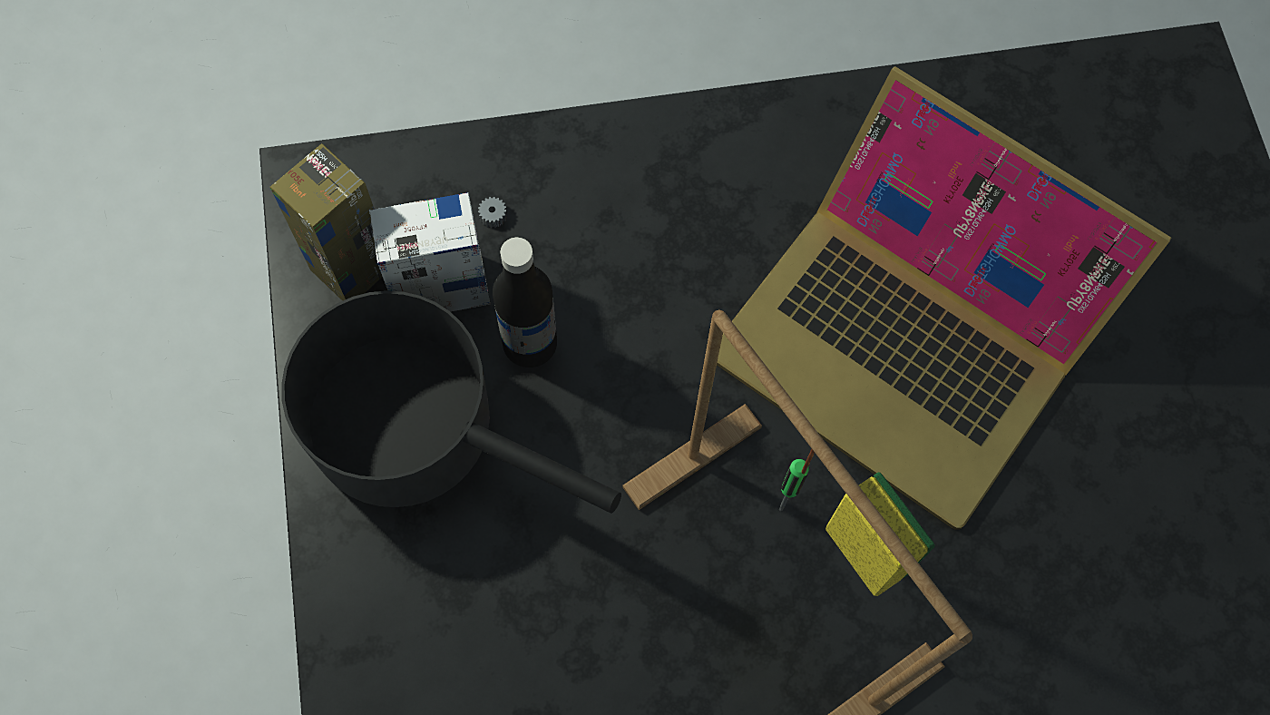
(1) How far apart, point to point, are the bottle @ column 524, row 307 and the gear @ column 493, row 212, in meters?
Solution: 0.23 m.
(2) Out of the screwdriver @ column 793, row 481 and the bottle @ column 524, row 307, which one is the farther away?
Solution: The bottle.
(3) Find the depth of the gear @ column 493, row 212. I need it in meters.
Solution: 1.55 m.
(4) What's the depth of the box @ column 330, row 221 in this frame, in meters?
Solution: 1.36 m.
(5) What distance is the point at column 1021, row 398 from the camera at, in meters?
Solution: 1.49 m.
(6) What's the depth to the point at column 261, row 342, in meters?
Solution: 2.46 m.
